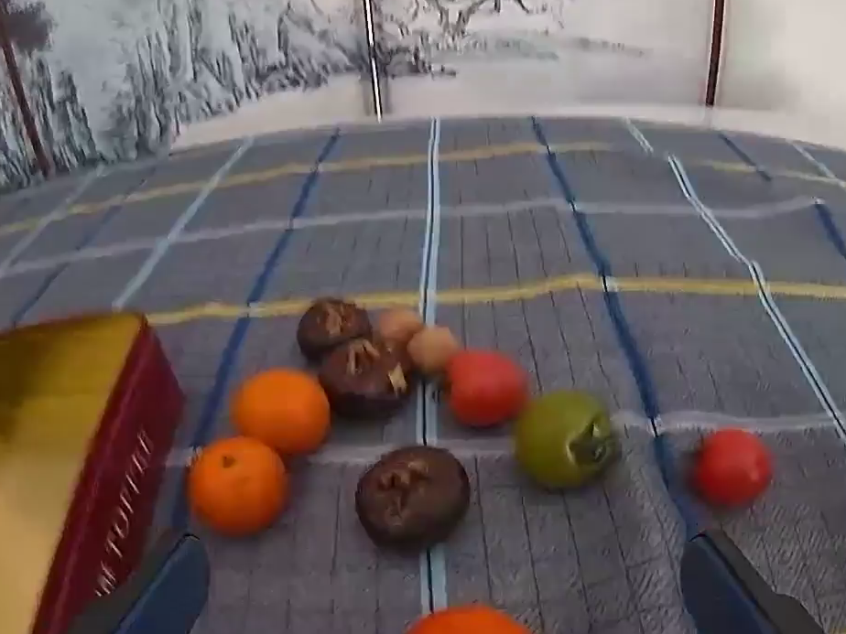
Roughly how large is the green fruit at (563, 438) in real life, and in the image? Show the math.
Real span ≈ 4.0 cm
Endpoints: (518, 461), (609, 416)
Apparent span = sqrt((609 - 518)^2 + (461 - 416)^2) = 102 px
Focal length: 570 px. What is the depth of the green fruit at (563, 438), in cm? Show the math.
Depth = focal length * real span / apparent span = 570 * 4.0 / 102 = 22.4 cm
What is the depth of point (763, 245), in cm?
36.1
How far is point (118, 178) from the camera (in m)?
0.566
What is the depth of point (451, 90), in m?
0.679
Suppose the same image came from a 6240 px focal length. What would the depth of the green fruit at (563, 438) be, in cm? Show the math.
Depth = focal length * real span / apparent span = 6240 * 4.0 / 102 = 244.7 cm
